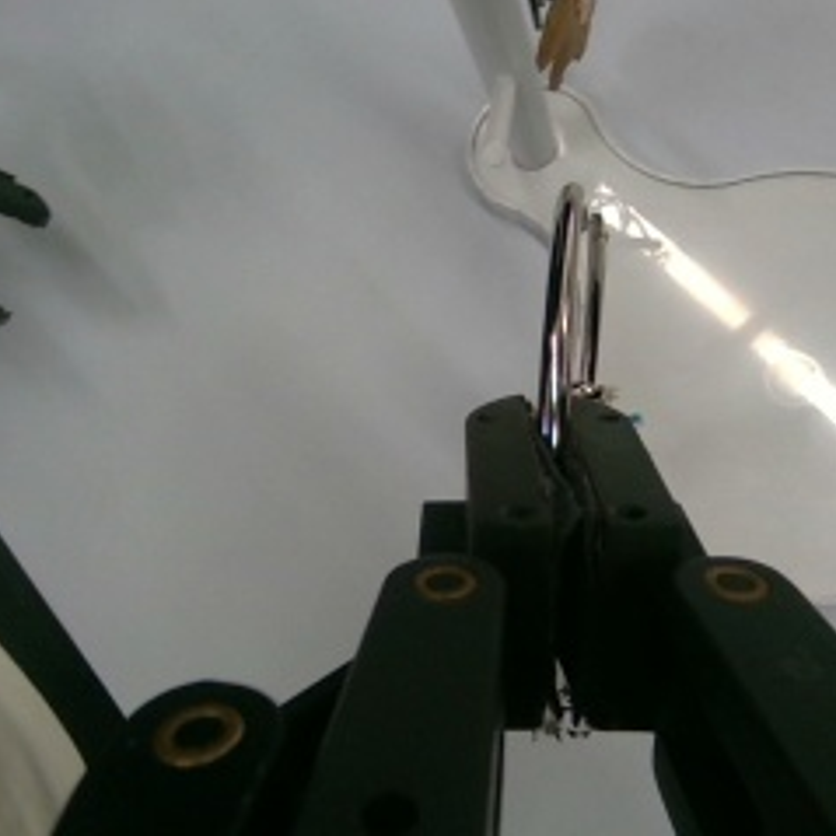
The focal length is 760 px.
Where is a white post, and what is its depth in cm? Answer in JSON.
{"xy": [487, 33], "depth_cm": 23.3}
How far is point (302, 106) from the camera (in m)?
0.368
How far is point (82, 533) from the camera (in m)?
0.373
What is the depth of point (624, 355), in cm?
30.7
